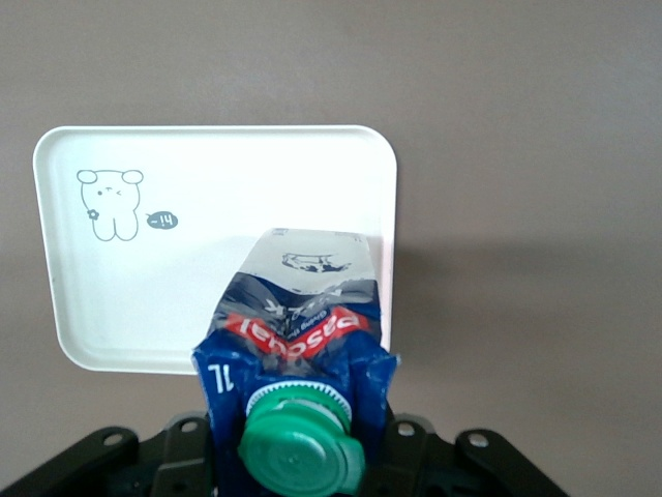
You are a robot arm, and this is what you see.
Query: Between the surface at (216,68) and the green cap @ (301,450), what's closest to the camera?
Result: The green cap @ (301,450).
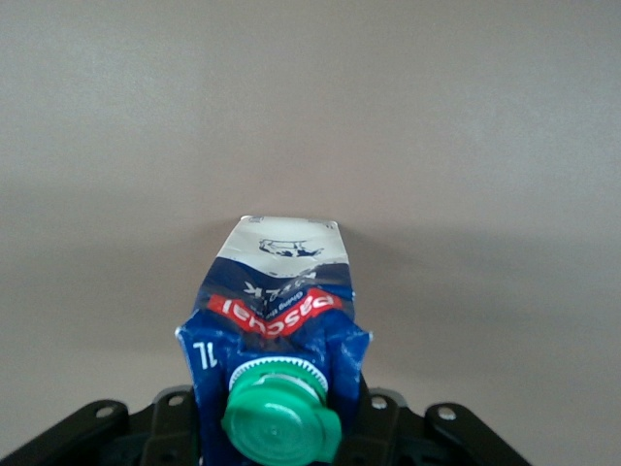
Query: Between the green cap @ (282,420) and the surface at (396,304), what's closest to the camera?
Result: The green cap @ (282,420).
